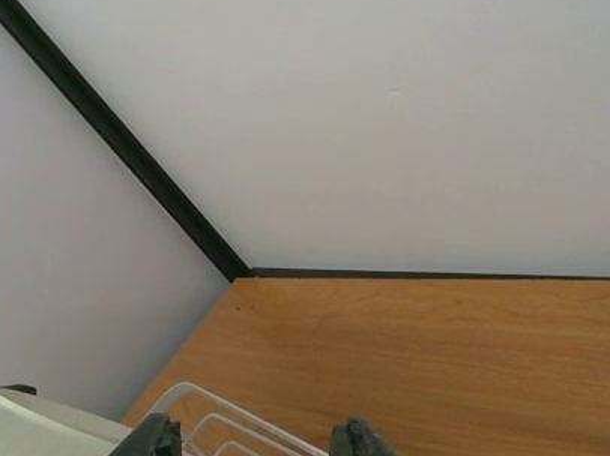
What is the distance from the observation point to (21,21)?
71.8 centimetres

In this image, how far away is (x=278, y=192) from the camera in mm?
672

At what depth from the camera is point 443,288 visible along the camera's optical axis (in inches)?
22.18

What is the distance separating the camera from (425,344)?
51.7 cm

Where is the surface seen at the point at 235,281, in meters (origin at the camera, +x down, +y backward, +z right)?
(0.077, -0.848, -0.102)

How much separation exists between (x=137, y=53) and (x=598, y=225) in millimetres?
477

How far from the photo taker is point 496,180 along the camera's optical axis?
466 millimetres

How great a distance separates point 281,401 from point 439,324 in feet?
0.556

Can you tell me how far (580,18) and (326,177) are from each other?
11.57 inches

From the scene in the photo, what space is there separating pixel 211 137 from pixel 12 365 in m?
0.385

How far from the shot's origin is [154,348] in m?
0.829

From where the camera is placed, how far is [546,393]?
412 millimetres

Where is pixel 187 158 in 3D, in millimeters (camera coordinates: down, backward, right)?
(-89, -747, -152)

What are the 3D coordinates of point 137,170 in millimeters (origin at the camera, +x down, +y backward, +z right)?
(-81, -809, -235)

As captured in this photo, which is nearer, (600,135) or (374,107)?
(600,135)

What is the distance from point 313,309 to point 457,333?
0.202m

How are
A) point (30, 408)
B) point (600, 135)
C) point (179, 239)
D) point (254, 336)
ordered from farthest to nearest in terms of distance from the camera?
1. point (179, 239)
2. point (254, 336)
3. point (600, 135)
4. point (30, 408)

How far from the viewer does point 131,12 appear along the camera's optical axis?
1.917ft

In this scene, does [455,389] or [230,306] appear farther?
[230,306]

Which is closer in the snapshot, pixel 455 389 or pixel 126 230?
pixel 455 389

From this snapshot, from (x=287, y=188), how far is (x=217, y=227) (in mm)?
226

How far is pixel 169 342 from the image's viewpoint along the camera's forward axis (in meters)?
0.844

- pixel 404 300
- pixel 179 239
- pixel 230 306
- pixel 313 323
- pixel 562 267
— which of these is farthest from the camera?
pixel 179 239
